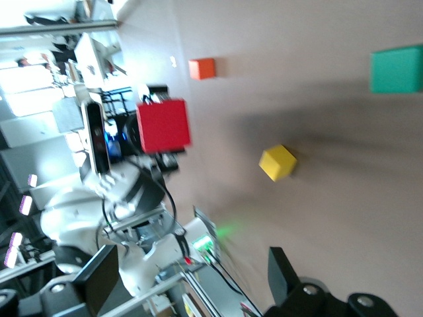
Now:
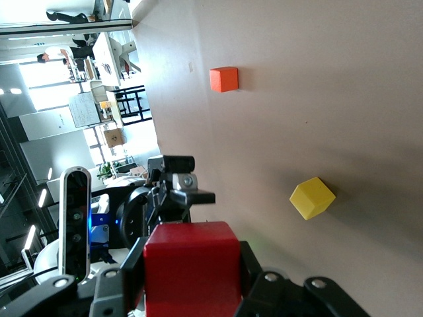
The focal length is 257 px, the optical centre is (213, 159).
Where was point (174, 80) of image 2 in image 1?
[158, 75]
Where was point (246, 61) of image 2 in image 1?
[220, 51]
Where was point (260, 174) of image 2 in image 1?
[237, 150]
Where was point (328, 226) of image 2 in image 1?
[292, 185]
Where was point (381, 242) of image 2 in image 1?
[329, 188]
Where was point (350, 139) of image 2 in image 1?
[302, 107]
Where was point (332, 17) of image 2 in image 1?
[282, 11]
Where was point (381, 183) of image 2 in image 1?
[326, 139]
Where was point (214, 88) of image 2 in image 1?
[194, 77]
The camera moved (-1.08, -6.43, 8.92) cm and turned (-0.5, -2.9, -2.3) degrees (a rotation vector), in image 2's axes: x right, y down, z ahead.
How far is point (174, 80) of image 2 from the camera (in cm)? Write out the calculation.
Same point in image 1: (158, 75)
Lens distortion: small
Without the rotation = (158, 75) rotated by (0.5, 2.9, 2.3) degrees = (175, 71)
Shift in y = 71 - 80 = -9 px, too small to triangulate
Estimated depth ≈ 99.0 cm
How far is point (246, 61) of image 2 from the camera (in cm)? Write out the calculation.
Same point in image 1: (220, 51)
Lens distortion: small
Without the rotation = (220, 51) rotated by (0.5, 2.9, 2.3) degrees = (238, 49)
Shift in y = 49 - 61 = -12 px
Pixels from centre = 49 - 159 = -110 px
Depth = (focal length * move down - pixels from centre * move ahead) / shift = (257 * (-6.43) - (-110) * 8.92) / (-12) = (-1652.51 - (-981.2)) / (-12) = -671.31 / (-12) = 55.9 cm
